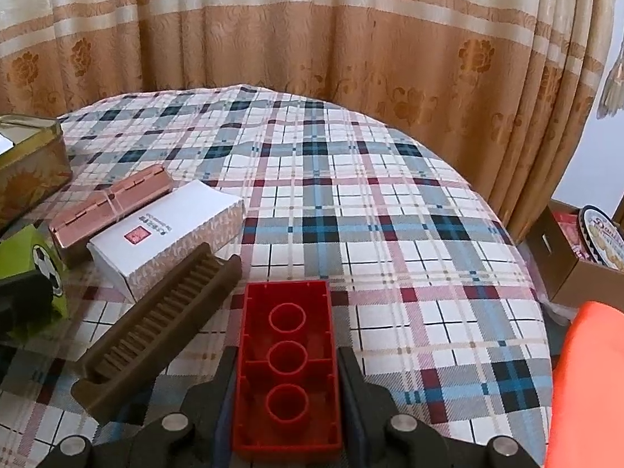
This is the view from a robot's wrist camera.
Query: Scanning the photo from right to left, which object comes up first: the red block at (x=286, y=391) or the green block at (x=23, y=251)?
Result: the red block
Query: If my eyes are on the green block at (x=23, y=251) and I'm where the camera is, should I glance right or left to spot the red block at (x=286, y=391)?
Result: right
